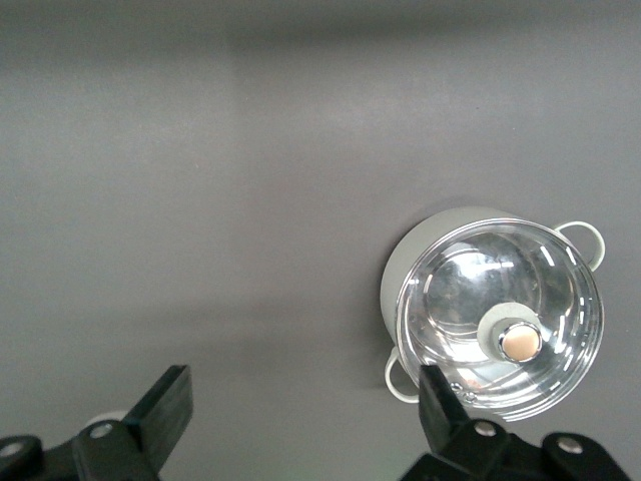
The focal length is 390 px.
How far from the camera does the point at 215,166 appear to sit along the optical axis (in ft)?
1.823

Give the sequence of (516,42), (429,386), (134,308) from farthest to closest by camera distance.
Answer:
(134,308) → (516,42) → (429,386)

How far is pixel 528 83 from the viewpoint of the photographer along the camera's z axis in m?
0.535

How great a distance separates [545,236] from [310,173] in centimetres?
31.0

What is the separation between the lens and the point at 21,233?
1.877ft

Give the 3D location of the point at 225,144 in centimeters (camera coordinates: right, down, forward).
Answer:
(-13.8, -13.8, 55.1)

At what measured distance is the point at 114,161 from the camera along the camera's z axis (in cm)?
55.6

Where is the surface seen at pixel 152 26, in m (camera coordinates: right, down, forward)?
(-0.234, -0.296, 0.527)

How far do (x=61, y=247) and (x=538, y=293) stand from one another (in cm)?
69.4

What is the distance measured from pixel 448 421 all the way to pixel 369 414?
21.56 inches

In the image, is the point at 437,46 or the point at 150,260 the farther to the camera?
the point at 150,260

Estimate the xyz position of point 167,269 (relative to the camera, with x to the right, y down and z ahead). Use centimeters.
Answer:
(-23.3, 4.1, 57.9)

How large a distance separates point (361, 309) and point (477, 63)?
1.262 feet

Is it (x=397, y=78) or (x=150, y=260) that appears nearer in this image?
(x=397, y=78)

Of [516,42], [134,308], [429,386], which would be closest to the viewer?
[429,386]

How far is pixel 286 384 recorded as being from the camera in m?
0.605

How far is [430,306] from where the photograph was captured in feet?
1.803

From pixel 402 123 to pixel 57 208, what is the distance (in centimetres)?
51.7

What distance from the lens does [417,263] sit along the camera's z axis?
0.446 metres

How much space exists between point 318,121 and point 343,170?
3.00 inches

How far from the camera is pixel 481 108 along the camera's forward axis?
1.773 feet

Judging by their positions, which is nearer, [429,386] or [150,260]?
[429,386]

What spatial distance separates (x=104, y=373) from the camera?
0.605 meters
